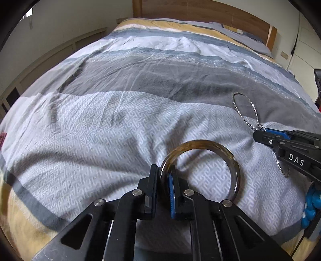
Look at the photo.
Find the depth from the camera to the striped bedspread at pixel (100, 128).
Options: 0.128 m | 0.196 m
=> 0.128 m
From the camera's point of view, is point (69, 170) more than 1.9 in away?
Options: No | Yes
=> Yes
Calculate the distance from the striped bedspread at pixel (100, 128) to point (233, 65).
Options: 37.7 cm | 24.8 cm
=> 37.7 cm
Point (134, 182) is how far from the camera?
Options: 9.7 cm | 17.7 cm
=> 9.7 cm
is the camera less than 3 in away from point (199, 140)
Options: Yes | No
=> No
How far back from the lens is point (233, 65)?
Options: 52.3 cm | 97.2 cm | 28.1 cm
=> 28.1 cm
